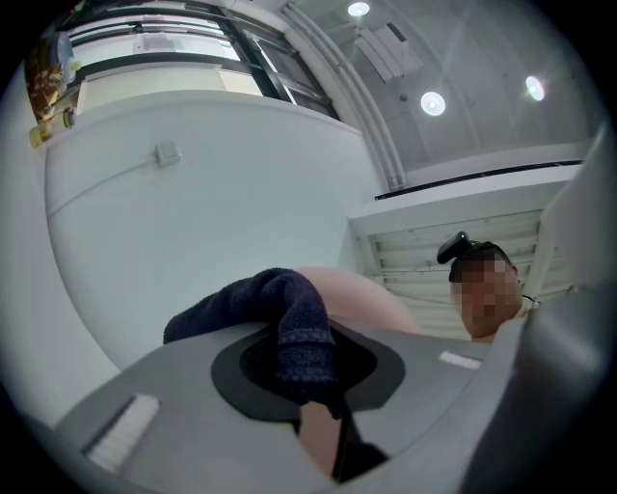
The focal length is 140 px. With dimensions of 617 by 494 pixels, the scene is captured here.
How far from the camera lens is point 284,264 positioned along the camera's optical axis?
771 mm

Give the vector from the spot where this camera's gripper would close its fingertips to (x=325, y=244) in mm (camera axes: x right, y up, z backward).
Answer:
(134, 52, -943)

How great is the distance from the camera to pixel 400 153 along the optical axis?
280.1 cm

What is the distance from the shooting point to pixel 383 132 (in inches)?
91.25

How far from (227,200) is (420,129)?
13.973ft

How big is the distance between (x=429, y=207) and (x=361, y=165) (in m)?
1.415

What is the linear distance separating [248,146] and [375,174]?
2.680 metres

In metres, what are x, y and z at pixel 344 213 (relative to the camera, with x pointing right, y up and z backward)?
(0.367, 0.292, -1.336)

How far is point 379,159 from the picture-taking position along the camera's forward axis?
2639 mm

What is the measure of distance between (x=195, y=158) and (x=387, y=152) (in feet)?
10.903

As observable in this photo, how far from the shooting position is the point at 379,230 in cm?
125.8

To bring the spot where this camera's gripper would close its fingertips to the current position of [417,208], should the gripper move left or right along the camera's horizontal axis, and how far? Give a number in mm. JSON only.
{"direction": "right", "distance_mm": 881}

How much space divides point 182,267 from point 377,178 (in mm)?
3206

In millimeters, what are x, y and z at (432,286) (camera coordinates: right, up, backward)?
(1496, -494, -1365)

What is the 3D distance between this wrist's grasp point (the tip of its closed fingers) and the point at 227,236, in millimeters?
580

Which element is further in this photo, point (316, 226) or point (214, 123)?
point (316, 226)

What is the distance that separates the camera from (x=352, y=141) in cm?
194.6

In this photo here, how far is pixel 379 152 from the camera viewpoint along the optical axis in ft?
8.419

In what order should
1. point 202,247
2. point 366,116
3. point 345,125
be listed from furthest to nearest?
point 366,116
point 345,125
point 202,247

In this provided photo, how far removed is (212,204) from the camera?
1.760 feet

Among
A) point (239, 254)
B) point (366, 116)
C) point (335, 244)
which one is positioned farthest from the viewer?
point (366, 116)

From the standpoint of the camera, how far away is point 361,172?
1913 millimetres

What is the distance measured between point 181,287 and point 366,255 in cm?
153.2

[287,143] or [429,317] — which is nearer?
[287,143]

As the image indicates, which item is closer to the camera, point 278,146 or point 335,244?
point 278,146

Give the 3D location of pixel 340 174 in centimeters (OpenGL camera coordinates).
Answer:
(36.4, 73.6, -141.1)

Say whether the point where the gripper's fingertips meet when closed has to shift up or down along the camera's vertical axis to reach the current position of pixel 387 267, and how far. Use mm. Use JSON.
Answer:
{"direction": "down", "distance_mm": 235}
